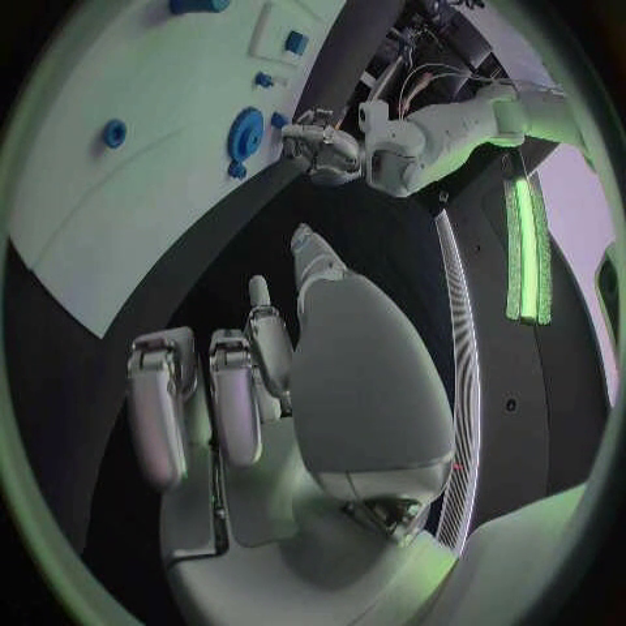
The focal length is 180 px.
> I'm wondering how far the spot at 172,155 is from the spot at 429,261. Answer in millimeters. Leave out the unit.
1992
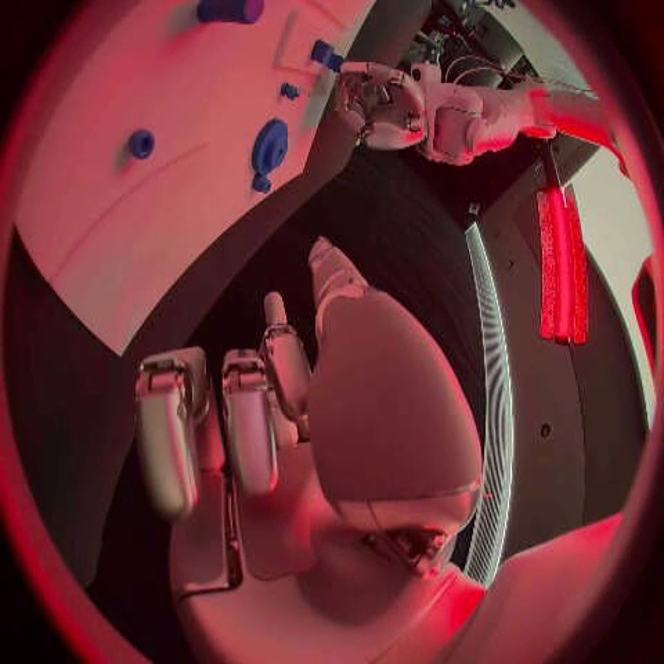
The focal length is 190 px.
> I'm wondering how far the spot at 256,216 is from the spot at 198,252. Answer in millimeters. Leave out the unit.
135
